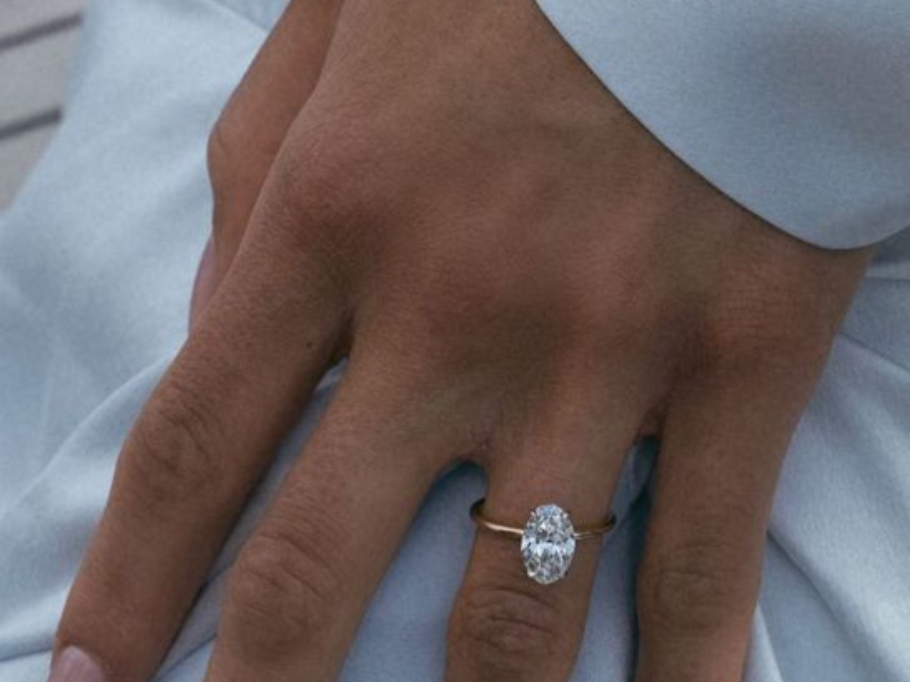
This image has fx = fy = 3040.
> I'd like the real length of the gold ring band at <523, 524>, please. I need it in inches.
~0.7 inches.
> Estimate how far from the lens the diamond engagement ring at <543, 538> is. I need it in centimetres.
~39.4 centimetres.
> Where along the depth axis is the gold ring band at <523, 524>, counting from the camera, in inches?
~15.6 inches.
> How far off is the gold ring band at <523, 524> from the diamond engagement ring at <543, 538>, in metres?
~0.003 metres.
